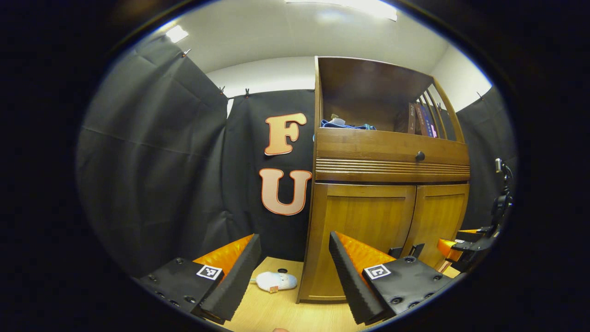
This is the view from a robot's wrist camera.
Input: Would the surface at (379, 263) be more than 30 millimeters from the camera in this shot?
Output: yes
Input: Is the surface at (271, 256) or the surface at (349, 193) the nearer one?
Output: the surface at (349, 193)
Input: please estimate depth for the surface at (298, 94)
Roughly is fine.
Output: roughly 942 millimeters
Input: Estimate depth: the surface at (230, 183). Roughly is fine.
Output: roughly 901 millimeters
